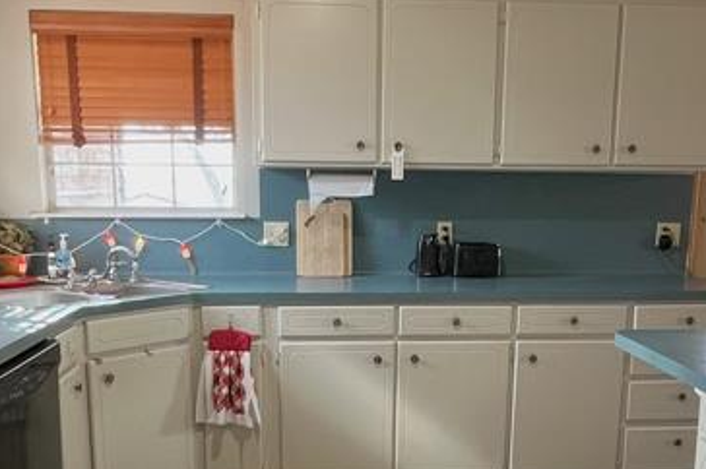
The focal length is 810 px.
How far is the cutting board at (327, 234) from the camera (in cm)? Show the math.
Edge pixels: (324, 200), (324, 279)
Physical span: about 36.1 cm
Span in pixels = 279 - 200 = 79 px
Depth = focal length * physical span / span in pixels = 810 * 36.1 / 79 = 370.1 cm
